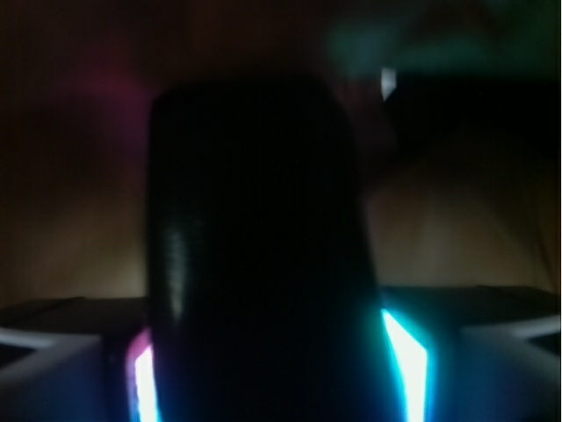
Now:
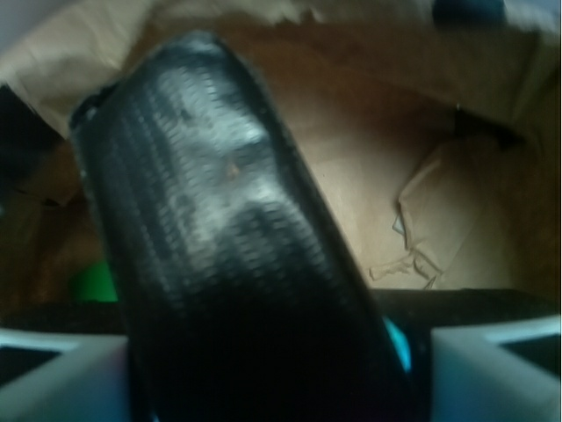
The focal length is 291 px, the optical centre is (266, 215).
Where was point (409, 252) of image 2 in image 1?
out of view
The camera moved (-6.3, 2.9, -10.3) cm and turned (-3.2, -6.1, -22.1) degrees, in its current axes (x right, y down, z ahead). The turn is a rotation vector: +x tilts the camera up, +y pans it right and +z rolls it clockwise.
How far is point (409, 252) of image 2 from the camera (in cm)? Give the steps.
Match in image 1: out of view, so can't triangulate
Estimated depth ≈ 15.6 cm
